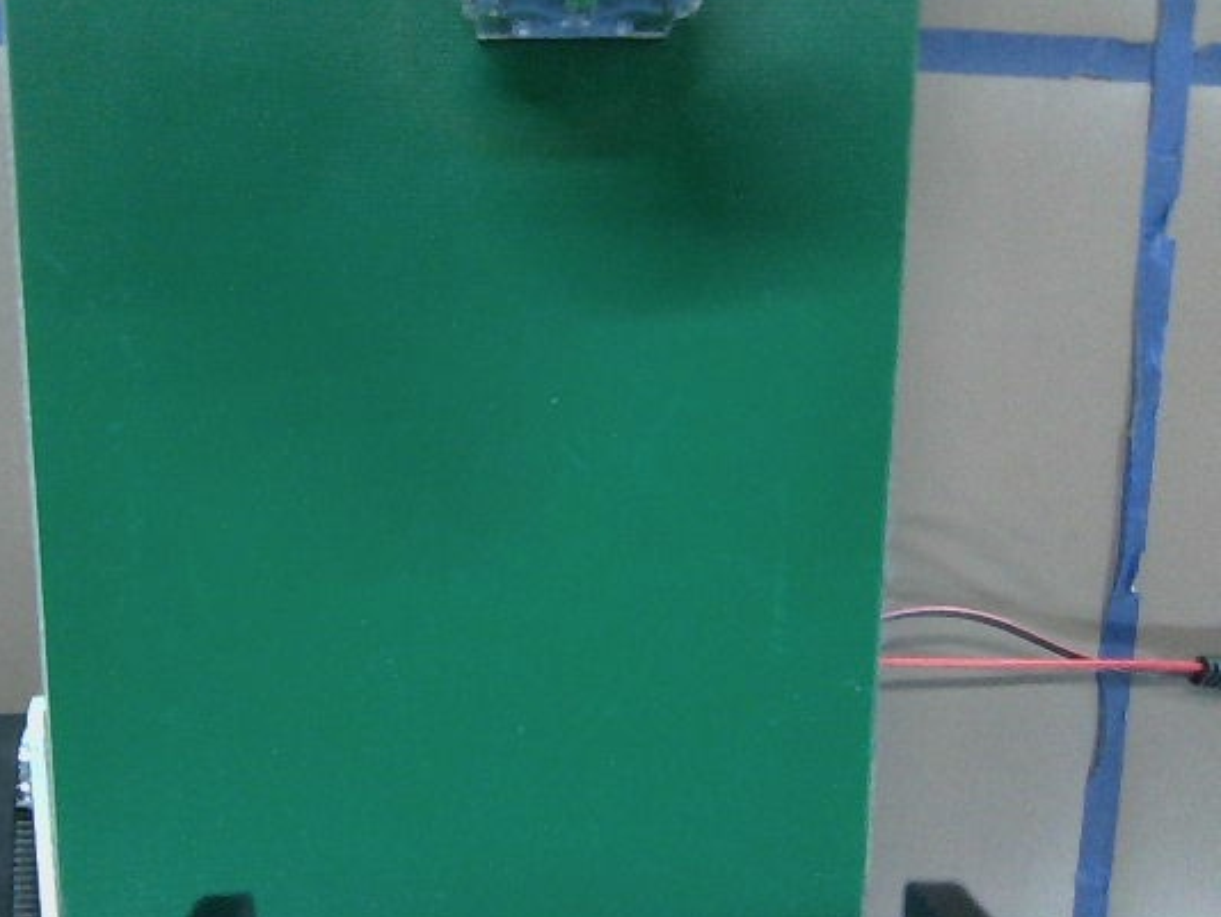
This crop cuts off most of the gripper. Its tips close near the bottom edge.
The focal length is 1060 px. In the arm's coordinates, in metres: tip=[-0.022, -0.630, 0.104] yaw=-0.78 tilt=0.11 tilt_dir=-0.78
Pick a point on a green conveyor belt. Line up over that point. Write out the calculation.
Green conveyor belt: at (460, 362)
Going straight down, the gripper lands at: (538, 822)
Error right in the image ≈ -0.012 m
Error up in the image ≈ 0.083 m
Image right, in the arm's axes = (cos(yaw), sin(yaw)) = (cos(-0.78), sin(-0.78)) = (0.711, -0.703)
Image up, in the arm's axes = (-sin(yaw), cos(yaw)) = (0.703, 0.711)
Move = error right * image right + error up * image up = -0.012 * (0.711, -0.703) + 0.083 * (0.703, 0.711) = (0.050, 0.067) m
Target = tip + move = (-0.022, -0.630) + (0.050, 0.067) = (0.028, -0.563) m
Length of the move = sqrt(0.050^2 + 0.067^2) = 0.084 m
Lined up already (within 0.02 m)? 0.084 >= 0.02, so no
